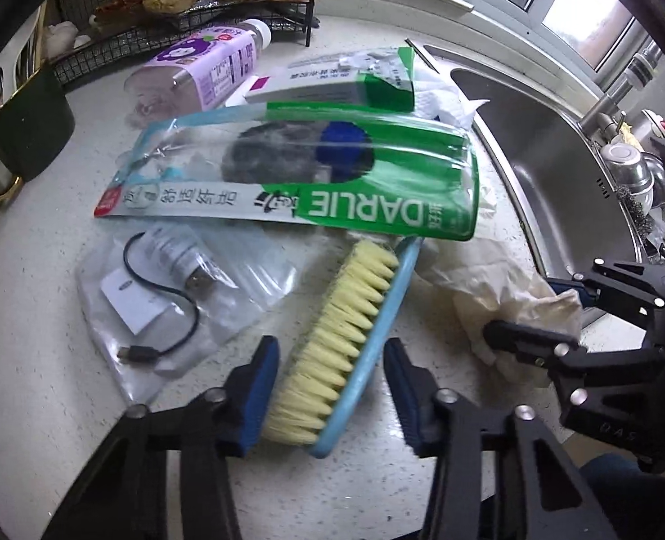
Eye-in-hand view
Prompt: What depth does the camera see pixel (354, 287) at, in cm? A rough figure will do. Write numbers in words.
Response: eleven centimetres

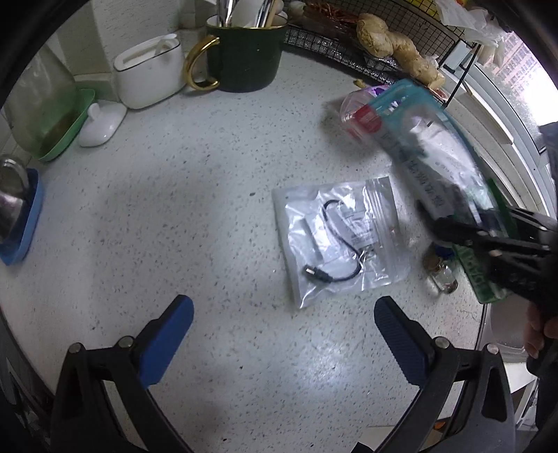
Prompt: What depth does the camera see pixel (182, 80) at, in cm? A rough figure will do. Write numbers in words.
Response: nineteen centimetres

